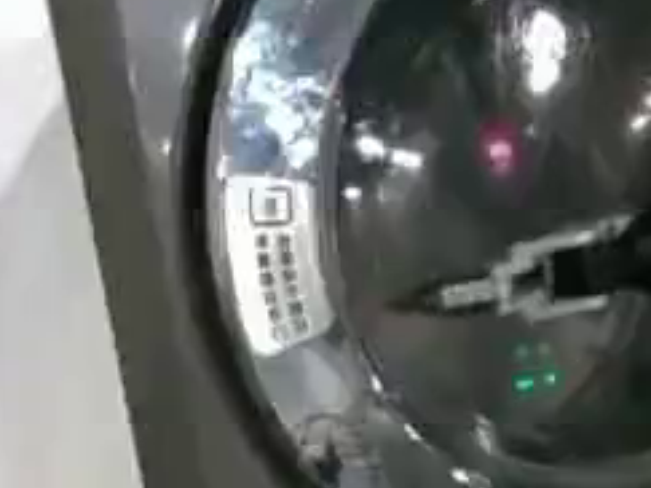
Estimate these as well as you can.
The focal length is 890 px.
Estimate the depth separation of the spot at (52, 234) relative to the spot at (154, 57).
Options: 0.792m | 1.129m
0.792m
What's the camera's distance to the white sticker at pixel (279, 258)?
Options: 0.256m | 0.559m
0.559m
The spot at (162, 403) — depth?
Options: 0.573m | 0.983m
0.573m
